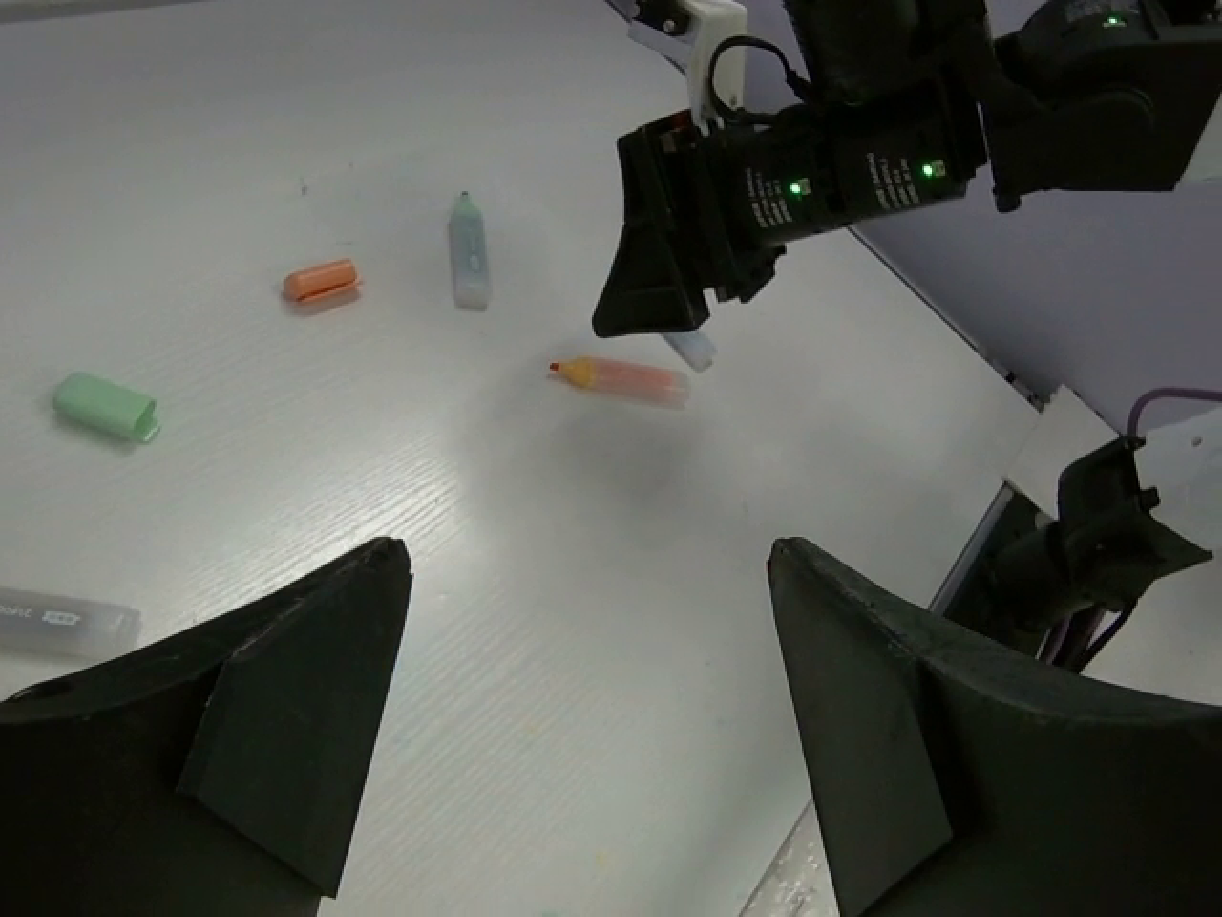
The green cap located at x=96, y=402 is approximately 2.5 centimetres in width.
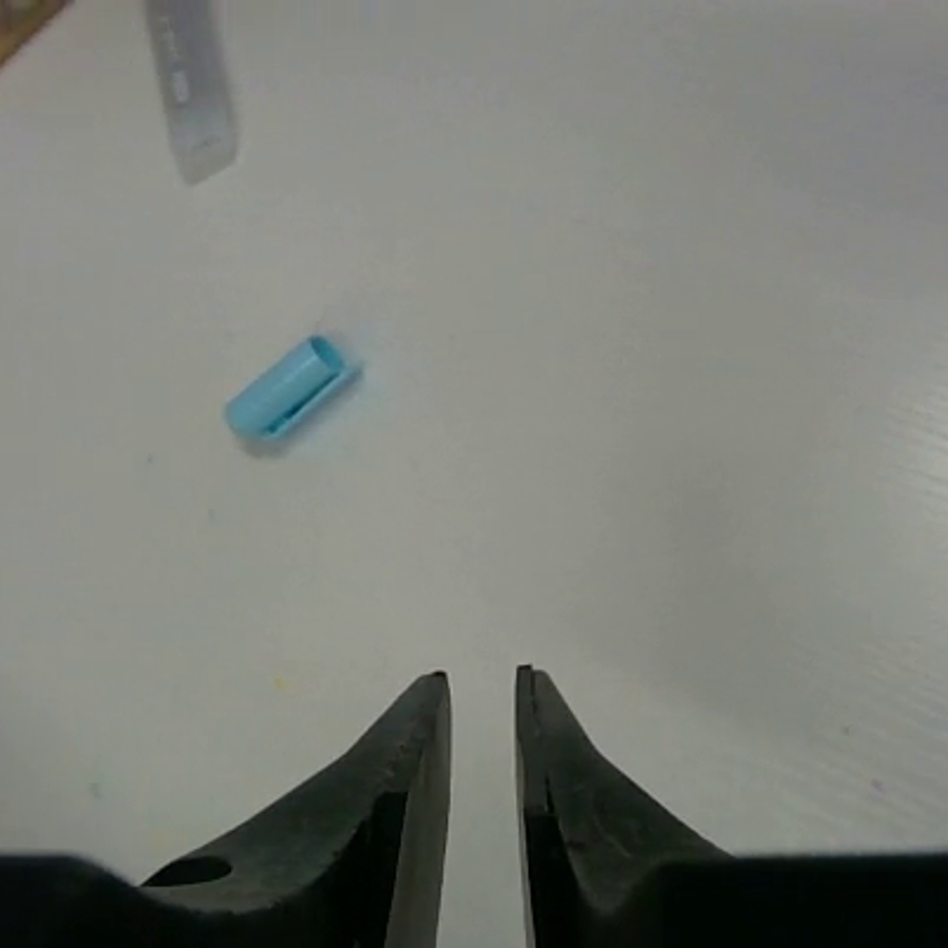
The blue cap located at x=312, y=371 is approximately 1.8 centimetres in width.
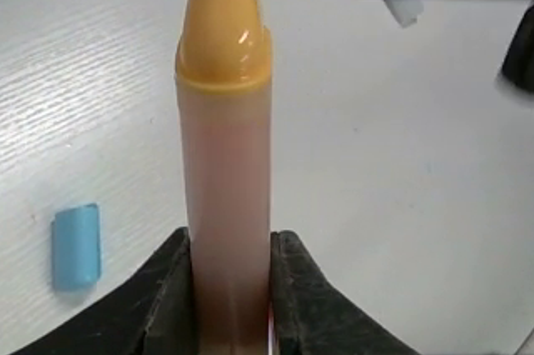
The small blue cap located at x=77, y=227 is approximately 2.3 centimetres in width.
